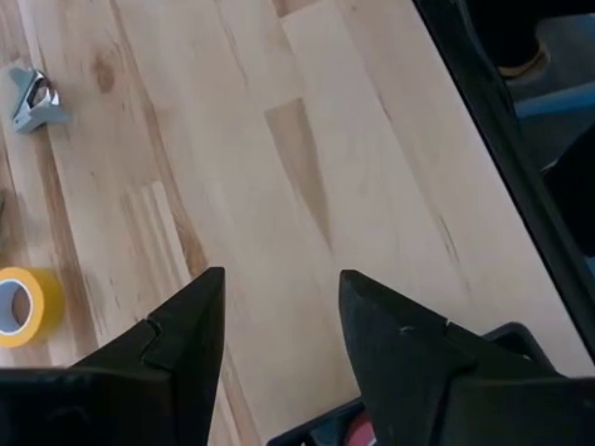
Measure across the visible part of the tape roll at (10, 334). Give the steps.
Actual span ≈ 5.8 cm
Edges: (21, 268), (21, 345)
Apparent span = 345 - 268 = 77 px
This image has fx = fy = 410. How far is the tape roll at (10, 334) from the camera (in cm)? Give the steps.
Distance = focal length × actual span / apparent span = 410 × 5.8 / 77 = 30.9 cm
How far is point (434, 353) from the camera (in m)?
0.063
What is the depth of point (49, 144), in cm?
35.8
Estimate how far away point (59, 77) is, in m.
0.367
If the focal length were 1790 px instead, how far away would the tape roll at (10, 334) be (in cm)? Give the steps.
Distance = focal length × actual span / apparent span = 1790 × 5.8 / 77 = 134.8 cm
